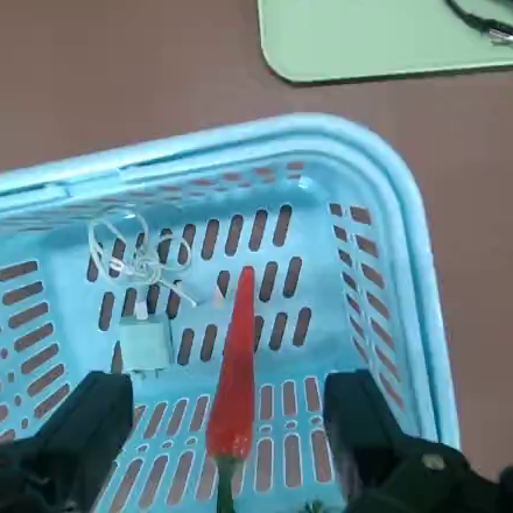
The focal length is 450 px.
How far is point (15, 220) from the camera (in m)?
0.286
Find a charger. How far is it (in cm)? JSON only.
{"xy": [146, 344], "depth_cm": 39.4}
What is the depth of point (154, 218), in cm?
40.6
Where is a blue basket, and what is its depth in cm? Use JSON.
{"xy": [396, 246], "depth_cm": 22.2}
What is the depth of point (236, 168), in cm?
23.5
